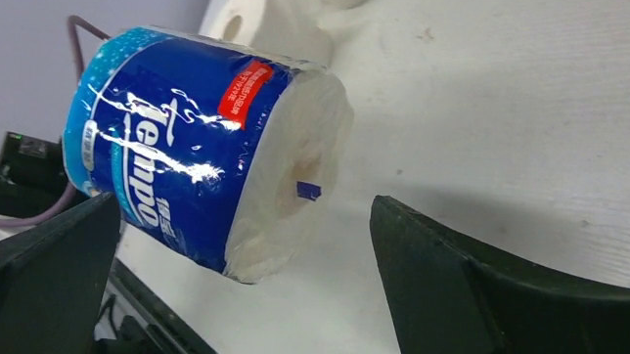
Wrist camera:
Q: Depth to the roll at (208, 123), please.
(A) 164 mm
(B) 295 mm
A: (A)
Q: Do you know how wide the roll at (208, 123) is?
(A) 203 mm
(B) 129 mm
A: (B)
